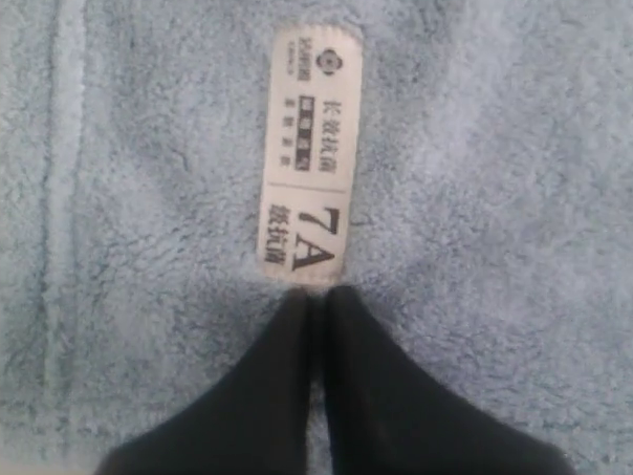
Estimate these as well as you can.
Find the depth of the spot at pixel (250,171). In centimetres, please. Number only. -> 12.2
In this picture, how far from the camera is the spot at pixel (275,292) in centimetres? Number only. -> 12.5
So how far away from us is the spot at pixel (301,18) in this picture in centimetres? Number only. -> 11.6
